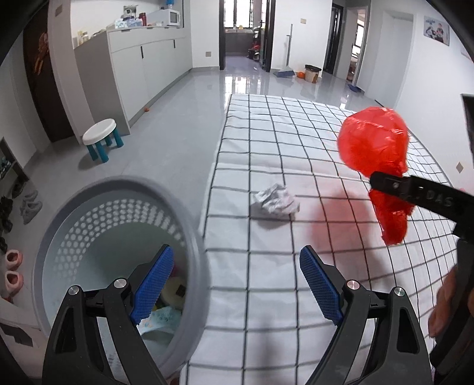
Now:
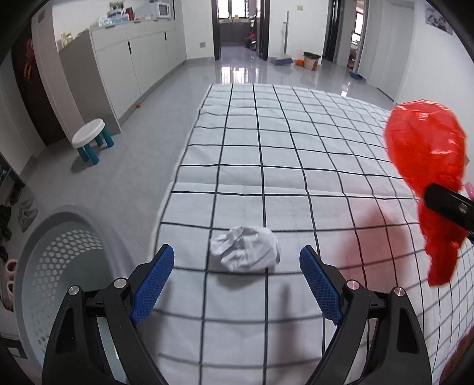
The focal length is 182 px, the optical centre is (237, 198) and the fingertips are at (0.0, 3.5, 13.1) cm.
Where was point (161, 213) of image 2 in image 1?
[210, 181]
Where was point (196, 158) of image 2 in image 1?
[231, 148]
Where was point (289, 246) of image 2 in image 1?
[303, 205]
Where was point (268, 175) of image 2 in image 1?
[285, 161]
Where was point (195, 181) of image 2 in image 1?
[233, 162]
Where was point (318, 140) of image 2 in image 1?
[319, 141]
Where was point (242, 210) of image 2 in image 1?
[270, 181]
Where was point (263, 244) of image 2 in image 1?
[289, 196]
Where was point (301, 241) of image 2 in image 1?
[310, 203]
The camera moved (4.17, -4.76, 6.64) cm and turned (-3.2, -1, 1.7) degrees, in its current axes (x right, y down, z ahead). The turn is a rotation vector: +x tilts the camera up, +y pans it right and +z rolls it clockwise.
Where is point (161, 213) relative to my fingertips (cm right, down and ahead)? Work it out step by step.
In image 1: (210, 181)
Lens distortion: too large to triangulate
Depth ≈ 16.2 cm
Right of the camera ≈ -7.3 cm
Down from the camera ≈ 1.5 cm
Offset = (right, down, depth) − fingertips = (-7.3, 1.5, 16.2) − (0.0, 3.5, 13.1) = (-7.3, -2.0, 3.1) cm
If I closed now, would that point be between the fingertips? no
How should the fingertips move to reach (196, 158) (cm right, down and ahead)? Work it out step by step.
In image 1: (231, 148)
Lens distortion: small
Without the rotation = (231, 148) rotated by (3.2, 1, -1.7) degrees = (232, 137)
Shift in x = 232 − 196 = 36 px
Pixels from centre = 232 − 237 = -5 px
Depth = (focal length × move right − pixels from centre × move ahead) ÷ shift = (182 × 4.17 − (-5) × 6.64) ÷ 36 = (758.94 − (-33.2)) ÷ 36 = 792.14 ÷ 36 = 22.0 cm
Right of the camera ≈ -5.1 cm
Down from the camera ≈ -4.9 cm
Offset = (right, down, depth) − fingertips = (-5.1, -4.9, 22.0) − (0.0, 3.5, 13.1) = (-5.1, -8.4, 8.9) cm
If I closed now, would that point be between the fingertips? no
